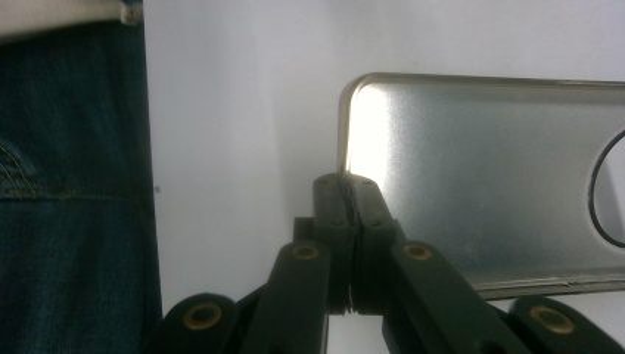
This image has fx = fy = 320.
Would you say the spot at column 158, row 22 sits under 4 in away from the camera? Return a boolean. false
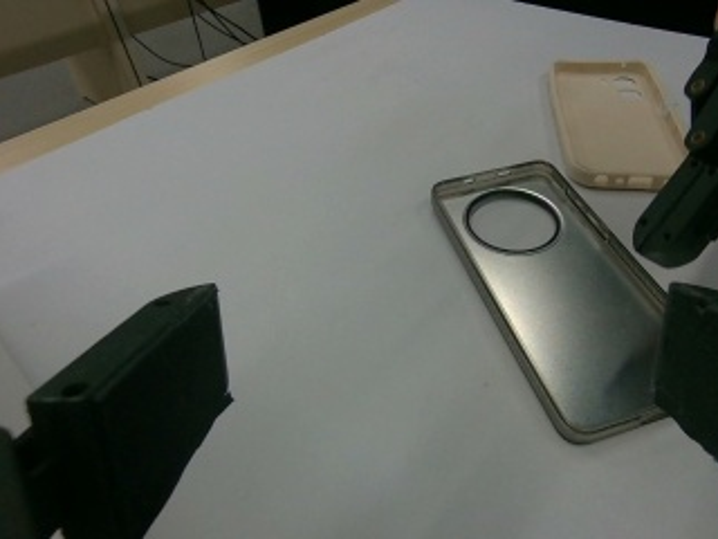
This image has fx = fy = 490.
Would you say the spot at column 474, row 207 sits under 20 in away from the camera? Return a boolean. true
